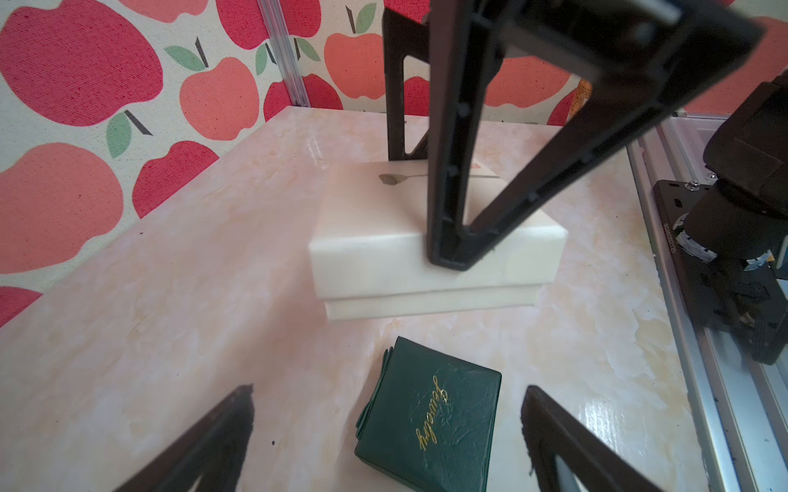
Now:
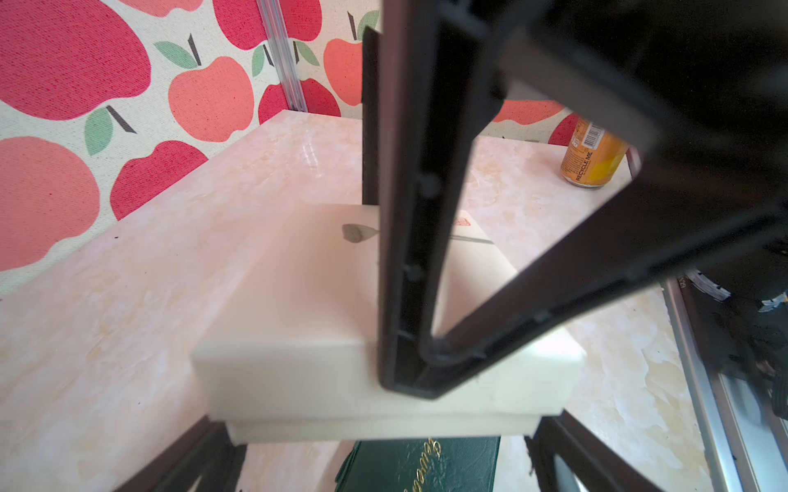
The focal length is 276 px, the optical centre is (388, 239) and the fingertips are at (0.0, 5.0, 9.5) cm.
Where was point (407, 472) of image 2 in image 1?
[418, 416]
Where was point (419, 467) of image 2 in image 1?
[429, 411]
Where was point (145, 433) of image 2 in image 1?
[185, 399]
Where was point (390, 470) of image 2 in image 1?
[403, 415]
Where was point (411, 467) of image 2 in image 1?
[421, 411]
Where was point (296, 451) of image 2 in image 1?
[320, 408]
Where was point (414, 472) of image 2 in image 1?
[424, 415]
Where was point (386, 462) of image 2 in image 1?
[400, 408]
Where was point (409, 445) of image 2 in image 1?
[420, 393]
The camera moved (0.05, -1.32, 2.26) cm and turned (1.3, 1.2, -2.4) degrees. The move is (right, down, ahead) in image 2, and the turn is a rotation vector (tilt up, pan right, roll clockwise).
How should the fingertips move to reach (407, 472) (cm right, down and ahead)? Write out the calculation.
Same point in image 1: (418, 416)
Lens distortion: small
With the camera's turn undone = (418, 416) rotated by (-1.3, -1.2, 2.4) degrees = (405, 426)
Shift in y = 426 - 472 = -46 px
Pixels from centre = 426 - 239 = 187 px
Depth = (focal length * move down - pixels from centre * move ahead) / shift = (276 * (-1.32) - 187 * 2.26) / (-46) = (-364.32 - 422.62) / (-46) = -786.94 / (-46) = 17.1 cm
Right of the camera ~ 1.1 cm
Down from the camera ~ 13.6 cm
Offset = (right, down, depth) - fingertips = (1.1, 13.6, 17.1) - (0.0, 5.0, 9.5) = (1.1, 8.6, 7.6) cm
Between the fingers? no
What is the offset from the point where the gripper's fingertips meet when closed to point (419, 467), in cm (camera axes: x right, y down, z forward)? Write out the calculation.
Same point in image 1: (429, 411)
Lens distortion: small
With the camera's turn undone = (429, 411) rotated by (-1.3, -1.2, 2.4) degrees = (416, 421)
Shift in y = 421 - 467 = -46 px
Pixels from centre = 421 - 239 = 182 px
Depth = (focal length * move down - pixels from centre * move ahead) / shift = (276 * (-1.32) - 182 * 2.26) / (-46) = (-364.32 - 411.32) / (-46) = -775.64 / (-46) = 16.9 cm
Right of the camera ~ 1.9 cm
Down from the camera ~ 13.1 cm
Offset = (right, down, depth) - fingertips = (1.9, 13.1, 16.9) - (0.0, 5.0, 9.5) = (1.9, 8.1, 7.4) cm
Between the fingers? no
